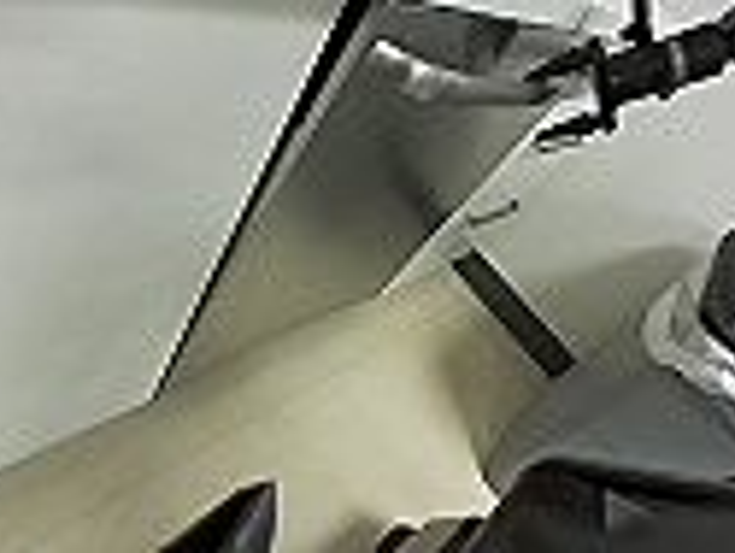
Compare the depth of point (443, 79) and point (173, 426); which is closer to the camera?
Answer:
Point (443, 79)
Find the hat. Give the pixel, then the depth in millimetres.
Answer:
I can't tell, because I don't see any hat.
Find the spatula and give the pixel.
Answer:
I don't see a spatula.
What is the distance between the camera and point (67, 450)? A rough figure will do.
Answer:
878 mm
